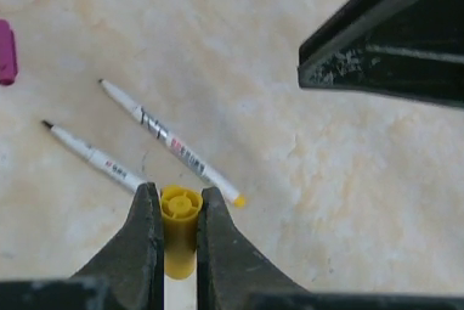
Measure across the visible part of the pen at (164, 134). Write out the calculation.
True size ~ 13.1 cm
Endpoints: (102, 79), (243, 205)
Size in the image = sqrt((243 - 102)**2 + (205 - 79)**2) = 189 px
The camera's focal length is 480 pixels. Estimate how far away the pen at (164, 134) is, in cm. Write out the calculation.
Distance from the camera = focal length * true size / size in the image = 480 * 13.1 / 189 = 33.3 cm
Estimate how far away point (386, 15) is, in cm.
19.7
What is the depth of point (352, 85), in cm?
22.4
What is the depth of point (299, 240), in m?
0.354
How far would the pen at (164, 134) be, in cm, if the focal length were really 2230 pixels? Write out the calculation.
Distance from the camera = focal length * true size / size in the image = 2230 * 13.1 / 189 = 154.6 cm
